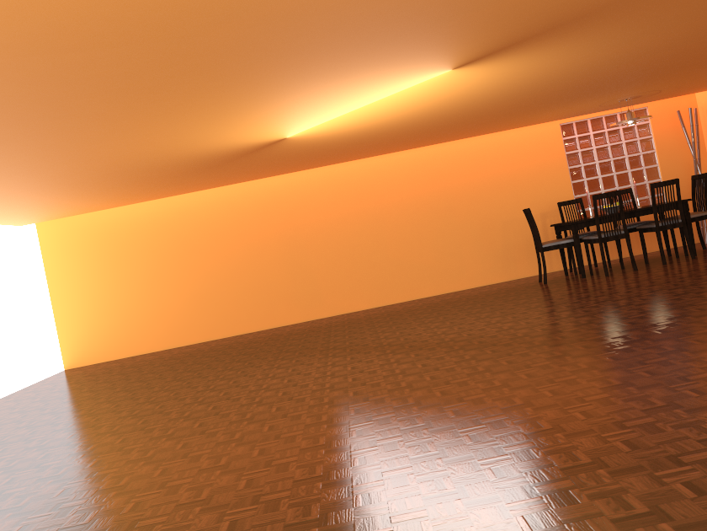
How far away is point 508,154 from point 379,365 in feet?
15.9

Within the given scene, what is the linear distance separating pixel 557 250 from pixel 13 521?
7174mm

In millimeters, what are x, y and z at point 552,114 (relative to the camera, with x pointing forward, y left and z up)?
(7775, -2083, 1582)

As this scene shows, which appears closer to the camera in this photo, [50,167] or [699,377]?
[699,377]

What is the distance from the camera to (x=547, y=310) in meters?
5.71

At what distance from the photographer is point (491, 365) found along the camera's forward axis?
4.03 metres

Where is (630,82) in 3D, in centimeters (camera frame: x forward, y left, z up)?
(658, -246, 162)

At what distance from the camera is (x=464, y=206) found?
349 inches

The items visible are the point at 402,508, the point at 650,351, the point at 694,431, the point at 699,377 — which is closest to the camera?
the point at 402,508

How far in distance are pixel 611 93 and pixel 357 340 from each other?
341cm

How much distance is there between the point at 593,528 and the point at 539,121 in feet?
22.8

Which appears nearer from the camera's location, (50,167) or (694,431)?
(694,431)

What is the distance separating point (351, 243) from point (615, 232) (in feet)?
9.92

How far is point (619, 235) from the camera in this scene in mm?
7278

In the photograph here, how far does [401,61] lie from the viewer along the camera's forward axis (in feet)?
13.4

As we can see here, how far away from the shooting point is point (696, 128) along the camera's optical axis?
8.67 m

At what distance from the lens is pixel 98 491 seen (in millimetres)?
3051

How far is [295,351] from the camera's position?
625 cm

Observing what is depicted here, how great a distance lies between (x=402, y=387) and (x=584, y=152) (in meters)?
5.91

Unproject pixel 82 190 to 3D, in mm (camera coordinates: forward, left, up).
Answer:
(6569, 2395, 658)

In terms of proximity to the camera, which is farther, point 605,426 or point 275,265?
point 275,265

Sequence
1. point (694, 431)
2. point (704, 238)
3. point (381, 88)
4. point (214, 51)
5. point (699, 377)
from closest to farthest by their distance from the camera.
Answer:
point (694, 431)
point (699, 377)
point (214, 51)
point (381, 88)
point (704, 238)

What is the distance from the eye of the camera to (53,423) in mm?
5027
